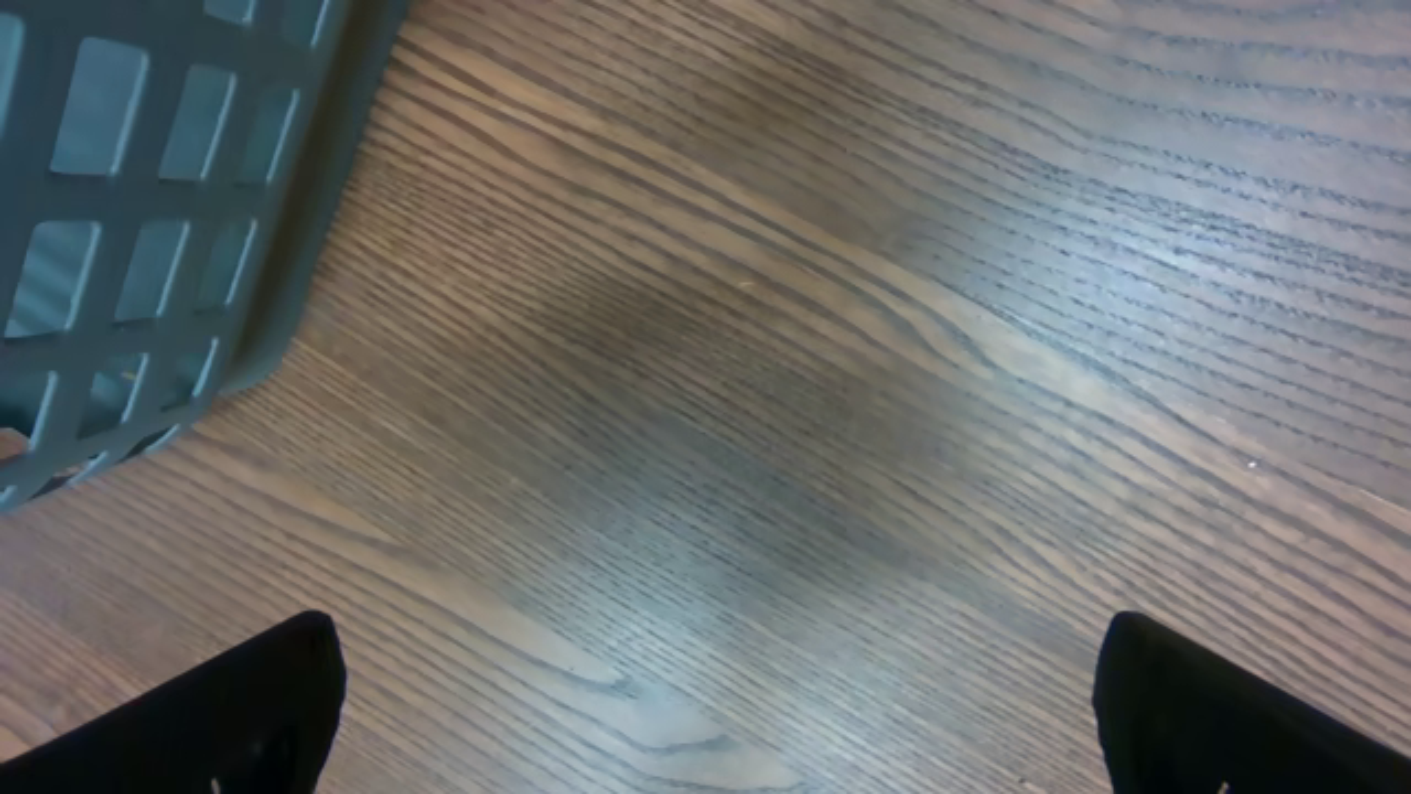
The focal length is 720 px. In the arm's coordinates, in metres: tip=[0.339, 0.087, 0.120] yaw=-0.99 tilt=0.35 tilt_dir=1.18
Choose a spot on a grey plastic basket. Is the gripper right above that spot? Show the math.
Grey plastic basket: at (188, 164)
Where the gripper would land: (791, 440)
Error right in the picture: about -0.134 m
Error up in the picture: about 0.075 m
Picture right, in the arm's axes = (cos(yaw), sin(yaw)) = (cos(-0.99), sin(-0.99)) = (0.549, -0.836)
Picture up, in the arm's axes = (-sin(yaw), cos(yaw)) = (0.836, 0.549)
Move = error right * picture right + error up * picture up = -0.134 * (0.549, -0.836) + 0.075 * (0.836, 0.549) = (-0.011, 0.153) m
Goal = tip + move = (0.339, 0.087) + (-0.011, 0.153) = (0.328, 0.240) m
Length of the move = sqrt((-0.011)^2 + 0.153^2) = 0.153 m
Lined up (within 0.02 m)? 0.153 >= 0.02, so no
